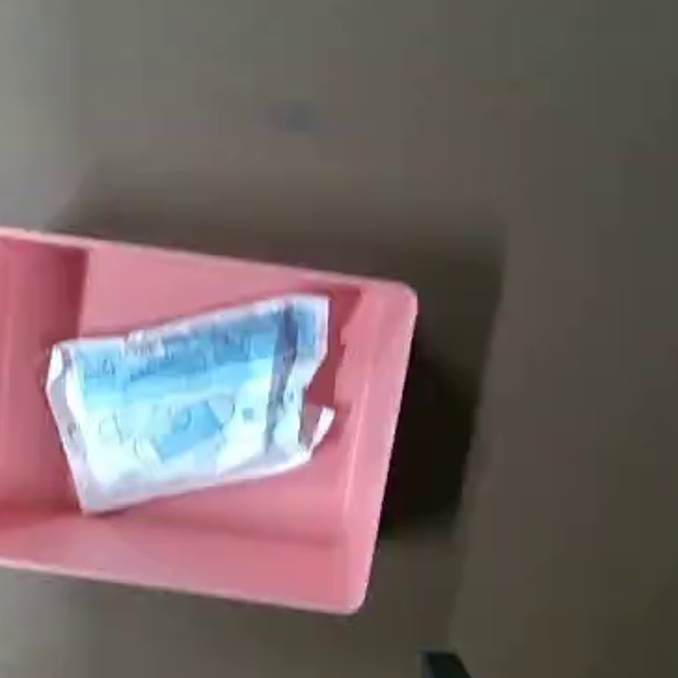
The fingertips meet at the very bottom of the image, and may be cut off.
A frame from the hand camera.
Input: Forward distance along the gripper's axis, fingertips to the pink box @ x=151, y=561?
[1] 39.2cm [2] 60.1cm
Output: 1
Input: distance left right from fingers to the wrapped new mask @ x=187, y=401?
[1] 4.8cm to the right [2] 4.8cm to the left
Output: 2
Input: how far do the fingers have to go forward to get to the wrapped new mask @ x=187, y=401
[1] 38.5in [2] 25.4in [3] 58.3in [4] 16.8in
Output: 4
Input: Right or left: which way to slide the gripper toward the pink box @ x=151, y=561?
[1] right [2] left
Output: 2
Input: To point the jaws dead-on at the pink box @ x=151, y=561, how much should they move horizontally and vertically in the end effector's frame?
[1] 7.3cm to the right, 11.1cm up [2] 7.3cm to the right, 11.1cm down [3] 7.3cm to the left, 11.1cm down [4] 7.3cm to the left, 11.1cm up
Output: 3
